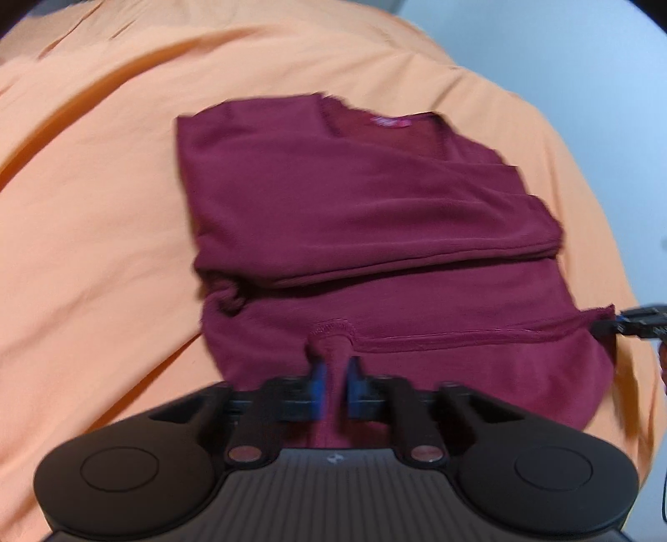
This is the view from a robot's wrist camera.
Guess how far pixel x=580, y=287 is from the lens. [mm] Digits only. 393
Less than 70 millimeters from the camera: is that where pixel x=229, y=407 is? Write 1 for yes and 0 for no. 0
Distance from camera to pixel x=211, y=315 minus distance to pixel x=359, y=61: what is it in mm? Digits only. -186
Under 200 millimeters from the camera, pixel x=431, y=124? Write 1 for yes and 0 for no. 0
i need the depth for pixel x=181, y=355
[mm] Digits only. 177
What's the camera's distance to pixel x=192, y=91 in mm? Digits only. 243
